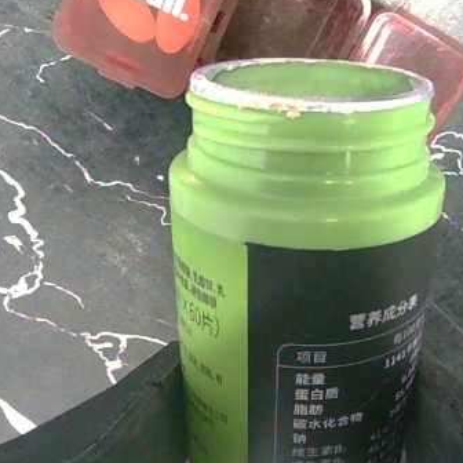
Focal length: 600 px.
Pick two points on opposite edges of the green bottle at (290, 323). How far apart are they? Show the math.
Real span: about 4.4 cm
Edge pixels: (179, 323), (423, 323)
Apparent span = 423 - 179 = 244 px
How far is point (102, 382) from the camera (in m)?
0.198
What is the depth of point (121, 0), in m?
0.116
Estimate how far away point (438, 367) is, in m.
0.123
